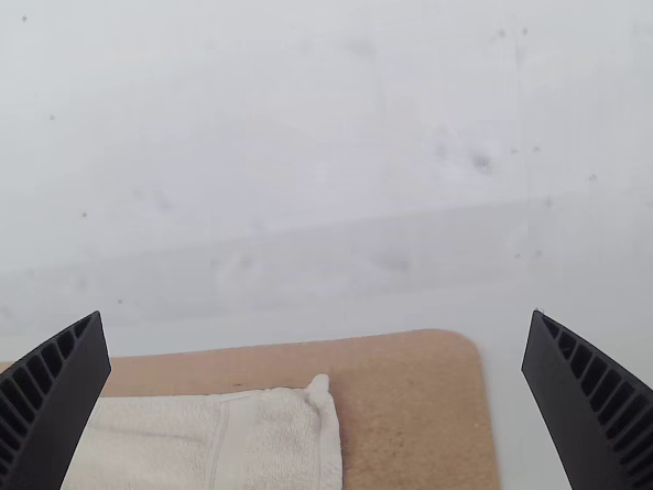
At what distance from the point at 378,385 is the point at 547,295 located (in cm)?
16.4

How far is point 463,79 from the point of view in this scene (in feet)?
2.25

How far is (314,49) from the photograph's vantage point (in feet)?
2.24

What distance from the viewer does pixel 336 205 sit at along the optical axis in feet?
2.59

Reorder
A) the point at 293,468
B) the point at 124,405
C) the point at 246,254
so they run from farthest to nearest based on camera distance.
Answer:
the point at 246,254, the point at 124,405, the point at 293,468

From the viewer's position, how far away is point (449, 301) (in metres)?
0.49

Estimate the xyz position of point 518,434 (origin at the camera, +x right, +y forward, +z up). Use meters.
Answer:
(0.121, 0.349, -0.119)

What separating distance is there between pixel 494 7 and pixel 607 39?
15.3 cm

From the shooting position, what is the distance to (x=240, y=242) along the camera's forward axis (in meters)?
0.83

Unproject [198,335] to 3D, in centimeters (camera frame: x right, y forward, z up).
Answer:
(-11.1, 51.5, -7.8)

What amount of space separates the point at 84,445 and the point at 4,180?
0.56 m

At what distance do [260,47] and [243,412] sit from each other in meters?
0.45

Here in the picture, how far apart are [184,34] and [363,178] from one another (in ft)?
0.96

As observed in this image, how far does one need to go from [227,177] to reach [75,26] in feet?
0.98

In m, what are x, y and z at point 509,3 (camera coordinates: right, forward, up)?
(0.215, 0.631, 0.285)

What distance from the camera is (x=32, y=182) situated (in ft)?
2.62

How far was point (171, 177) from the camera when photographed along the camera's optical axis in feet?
2.58

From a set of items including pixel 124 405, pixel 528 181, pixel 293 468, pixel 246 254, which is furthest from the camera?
pixel 246 254

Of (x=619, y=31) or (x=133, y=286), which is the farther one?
(x=133, y=286)

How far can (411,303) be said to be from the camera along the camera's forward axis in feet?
1.62

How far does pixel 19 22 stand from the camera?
669mm

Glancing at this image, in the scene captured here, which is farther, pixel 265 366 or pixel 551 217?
pixel 551 217

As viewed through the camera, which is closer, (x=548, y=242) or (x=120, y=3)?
(x=120, y=3)
